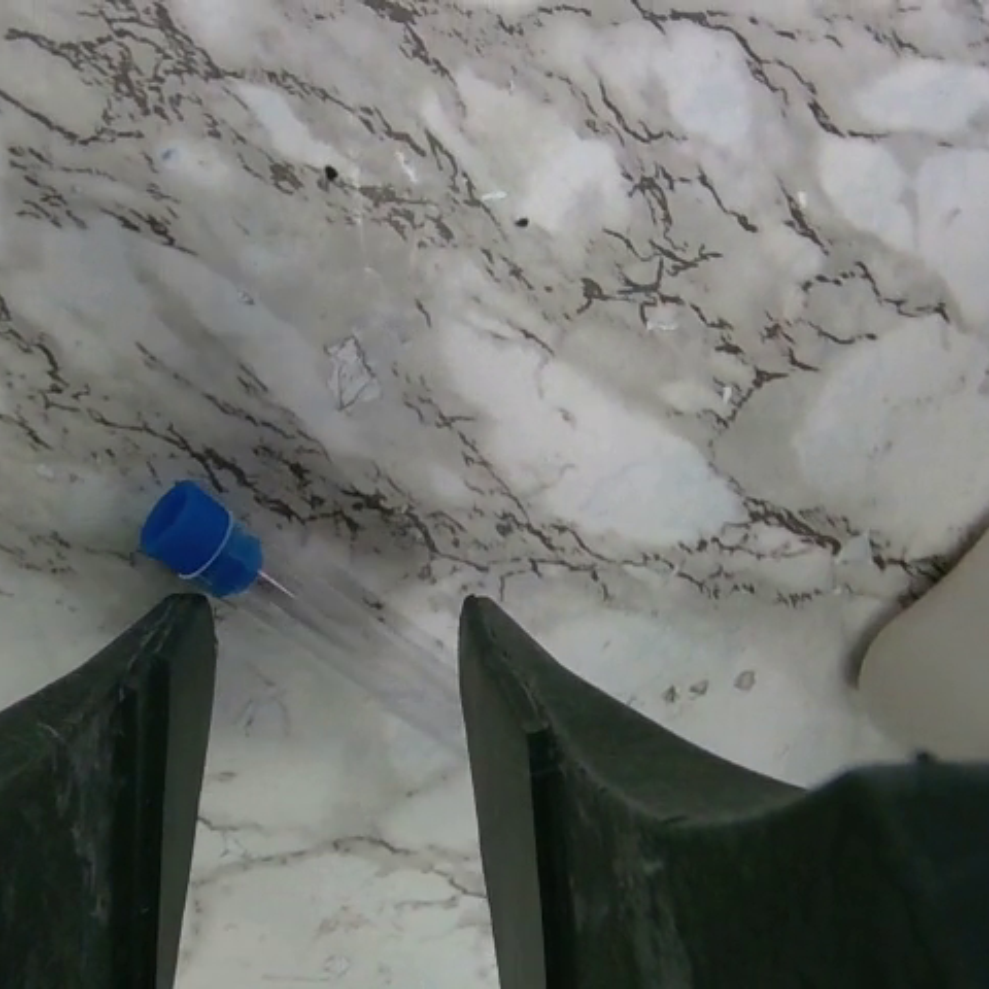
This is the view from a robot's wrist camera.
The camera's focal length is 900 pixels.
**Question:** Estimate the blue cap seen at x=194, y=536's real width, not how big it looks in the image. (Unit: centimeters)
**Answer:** 1.3

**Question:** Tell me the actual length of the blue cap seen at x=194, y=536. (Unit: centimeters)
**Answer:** 2.0

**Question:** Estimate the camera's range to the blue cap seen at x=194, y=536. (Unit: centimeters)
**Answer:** 14.0

